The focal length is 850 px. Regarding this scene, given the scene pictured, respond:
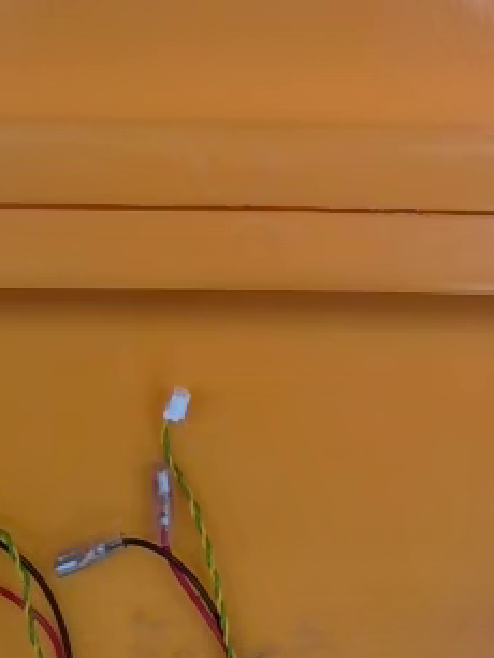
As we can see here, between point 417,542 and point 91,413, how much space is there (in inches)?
3.97

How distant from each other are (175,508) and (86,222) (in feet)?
0.338

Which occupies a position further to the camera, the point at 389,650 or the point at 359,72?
the point at 389,650

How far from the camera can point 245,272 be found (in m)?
0.165

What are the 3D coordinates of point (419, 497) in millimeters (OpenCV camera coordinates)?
(49, 48, 243)

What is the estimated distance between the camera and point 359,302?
0.233m

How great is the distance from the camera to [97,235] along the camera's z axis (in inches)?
6.37

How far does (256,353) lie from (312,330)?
0.016 m

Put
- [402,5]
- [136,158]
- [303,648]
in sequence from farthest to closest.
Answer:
[303,648], [402,5], [136,158]

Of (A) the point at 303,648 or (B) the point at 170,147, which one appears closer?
(B) the point at 170,147

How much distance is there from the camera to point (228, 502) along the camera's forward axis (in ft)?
0.779

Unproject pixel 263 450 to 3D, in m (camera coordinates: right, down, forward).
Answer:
(0.004, 0.034, 0.236)

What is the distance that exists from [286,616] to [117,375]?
0.087 metres

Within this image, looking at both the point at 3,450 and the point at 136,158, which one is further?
the point at 3,450

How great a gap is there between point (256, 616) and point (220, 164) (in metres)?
0.141

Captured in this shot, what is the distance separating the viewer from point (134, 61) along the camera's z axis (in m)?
0.218

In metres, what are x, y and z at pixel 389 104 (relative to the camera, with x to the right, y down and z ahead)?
(0.036, -0.057, 0.226)

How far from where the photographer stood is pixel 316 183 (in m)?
0.164

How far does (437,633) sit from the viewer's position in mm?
250

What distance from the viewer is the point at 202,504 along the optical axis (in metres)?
0.237

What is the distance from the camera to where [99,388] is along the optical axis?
0.229 meters

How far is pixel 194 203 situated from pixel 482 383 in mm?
114

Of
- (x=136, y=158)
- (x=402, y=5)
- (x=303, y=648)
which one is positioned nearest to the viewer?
(x=136, y=158)
